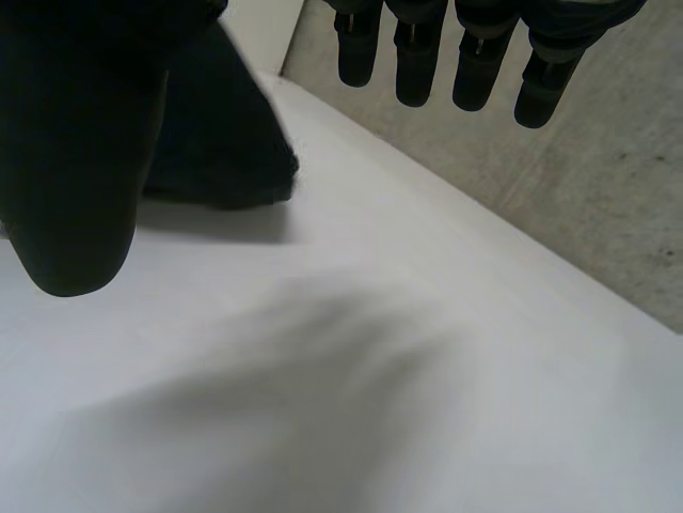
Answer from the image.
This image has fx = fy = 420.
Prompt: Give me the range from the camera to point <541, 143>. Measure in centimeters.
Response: Somewhere near 60.4 cm.

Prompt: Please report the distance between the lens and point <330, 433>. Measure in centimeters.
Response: Looks like 17.1 cm.

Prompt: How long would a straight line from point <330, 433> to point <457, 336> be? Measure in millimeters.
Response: Somewhere around 134 mm.

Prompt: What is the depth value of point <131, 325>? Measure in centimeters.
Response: Somewhere near 17.6 cm.

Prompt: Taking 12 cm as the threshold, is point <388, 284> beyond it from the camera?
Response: yes

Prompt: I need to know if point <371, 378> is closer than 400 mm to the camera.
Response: yes

